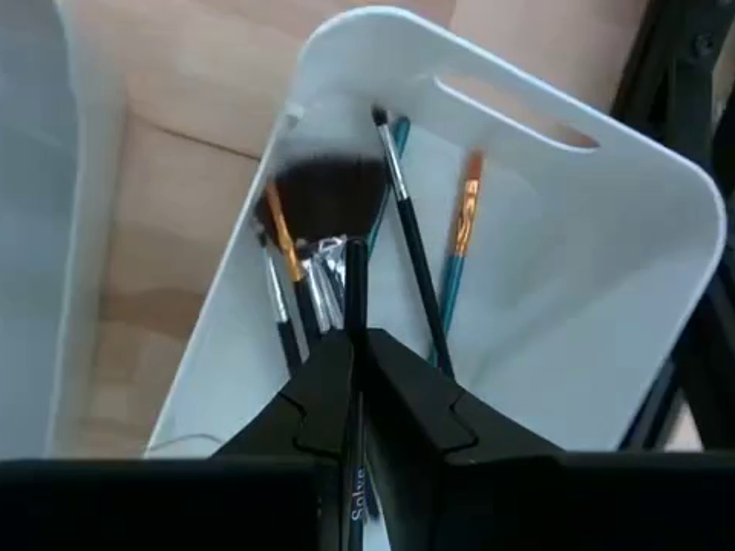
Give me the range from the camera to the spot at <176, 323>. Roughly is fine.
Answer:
8 inches.
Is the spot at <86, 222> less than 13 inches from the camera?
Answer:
Yes.
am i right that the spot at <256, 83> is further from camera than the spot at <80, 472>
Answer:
Yes.
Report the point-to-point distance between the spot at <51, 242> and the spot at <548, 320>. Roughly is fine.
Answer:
8 inches.
